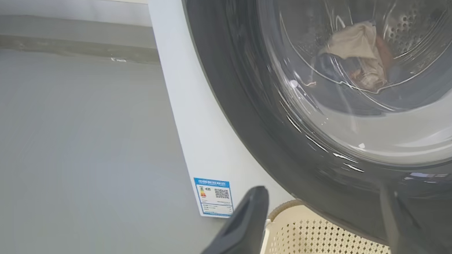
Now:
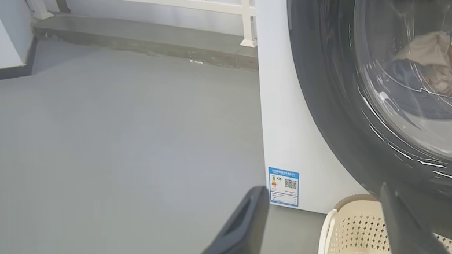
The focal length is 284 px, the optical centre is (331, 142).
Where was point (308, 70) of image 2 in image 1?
[217, 70]
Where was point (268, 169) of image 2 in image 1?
[194, 180]
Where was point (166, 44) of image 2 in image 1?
[81, 42]
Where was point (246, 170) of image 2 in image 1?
[176, 180]
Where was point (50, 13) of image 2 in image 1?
out of view
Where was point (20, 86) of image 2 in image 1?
out of view
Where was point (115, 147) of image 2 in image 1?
[19, 166]
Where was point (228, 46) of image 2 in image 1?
[154, 42]
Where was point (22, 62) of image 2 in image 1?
out of view
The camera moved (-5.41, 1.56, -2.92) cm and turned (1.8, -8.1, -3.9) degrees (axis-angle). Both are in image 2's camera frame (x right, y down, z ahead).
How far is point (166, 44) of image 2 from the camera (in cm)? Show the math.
In image 1: (81, 42)
Lens distortion: too large to triangulate
Depth by eye ≈ 113.0 cm
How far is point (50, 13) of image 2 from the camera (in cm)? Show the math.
In image 1: out of view, so can't triangulate
Depth by eye ≈ 122.6 cm
